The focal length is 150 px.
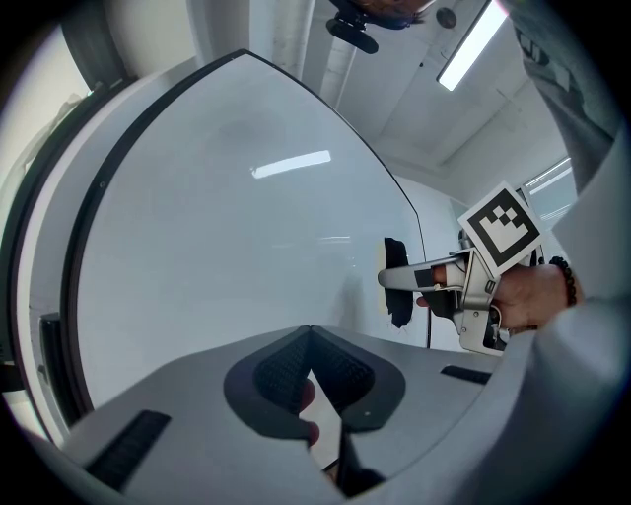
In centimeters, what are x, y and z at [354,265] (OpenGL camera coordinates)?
(6.9, -2.4, -25.8)

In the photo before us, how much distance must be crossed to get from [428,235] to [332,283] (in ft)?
5.63

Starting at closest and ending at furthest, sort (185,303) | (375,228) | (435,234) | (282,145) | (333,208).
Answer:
(185,303) < (282,145) < (333,208) < (375,228) < (435,234)

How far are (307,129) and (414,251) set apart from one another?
68.8 centimetres

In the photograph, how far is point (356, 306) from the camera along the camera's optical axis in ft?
0.80

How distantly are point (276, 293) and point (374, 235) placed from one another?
27.5 cm

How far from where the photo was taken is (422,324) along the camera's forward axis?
624mm

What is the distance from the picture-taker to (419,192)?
165.0 cm

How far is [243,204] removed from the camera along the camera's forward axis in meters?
0.14

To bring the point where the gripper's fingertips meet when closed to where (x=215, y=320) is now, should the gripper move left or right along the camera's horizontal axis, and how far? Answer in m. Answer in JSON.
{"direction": "left", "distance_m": 0.094}

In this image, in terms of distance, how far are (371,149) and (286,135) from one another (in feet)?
1.49

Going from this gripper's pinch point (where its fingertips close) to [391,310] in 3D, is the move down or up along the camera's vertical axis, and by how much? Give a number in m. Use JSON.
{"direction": "down", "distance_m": 0.029}

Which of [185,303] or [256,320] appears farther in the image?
[256,320]

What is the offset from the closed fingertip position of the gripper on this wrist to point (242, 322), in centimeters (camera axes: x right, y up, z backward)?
(-7.6, -1.1, -1.3)

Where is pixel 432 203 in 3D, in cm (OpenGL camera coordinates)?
(157.2, 65.8, -164.5)

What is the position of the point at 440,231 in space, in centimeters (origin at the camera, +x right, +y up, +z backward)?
(152.0, 25.9, -149.2)

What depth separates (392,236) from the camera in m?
0.44

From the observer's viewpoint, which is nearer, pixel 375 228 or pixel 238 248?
pixel 238 248

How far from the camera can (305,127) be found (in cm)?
23.9

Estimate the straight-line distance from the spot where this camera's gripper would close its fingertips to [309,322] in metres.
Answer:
0.07

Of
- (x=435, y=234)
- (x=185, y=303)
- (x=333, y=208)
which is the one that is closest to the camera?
(x=185, y=303)

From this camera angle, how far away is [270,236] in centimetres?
15.9

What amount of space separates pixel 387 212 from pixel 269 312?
0.47m

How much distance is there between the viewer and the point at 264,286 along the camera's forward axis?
14.5 cm

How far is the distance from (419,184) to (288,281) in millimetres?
2366

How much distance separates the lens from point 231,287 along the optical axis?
0.12 metres

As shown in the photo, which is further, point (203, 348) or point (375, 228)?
point (375, 228)
